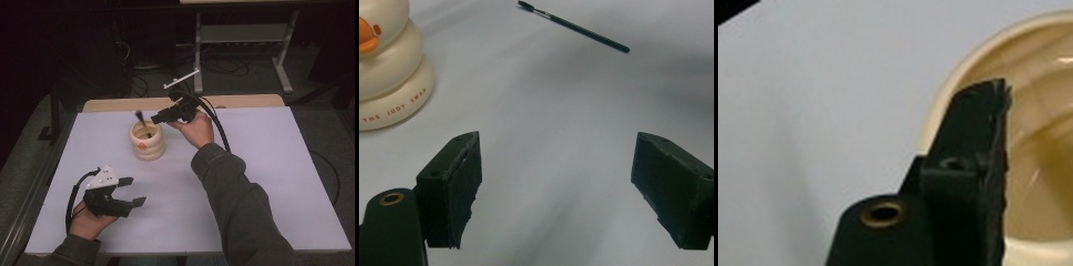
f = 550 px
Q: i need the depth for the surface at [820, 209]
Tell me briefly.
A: The surface at [820, 209] sits about 32.0 centimetres away.
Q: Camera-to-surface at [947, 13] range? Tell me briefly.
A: I'd say 34.8 centimetres.
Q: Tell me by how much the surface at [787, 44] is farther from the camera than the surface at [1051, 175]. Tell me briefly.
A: 16.1 centimetres behind.
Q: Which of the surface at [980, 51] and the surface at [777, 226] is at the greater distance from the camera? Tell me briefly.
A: The surface at [777, 226] lies farther out.
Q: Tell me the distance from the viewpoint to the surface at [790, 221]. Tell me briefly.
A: 32.5 centimetres, roughly.
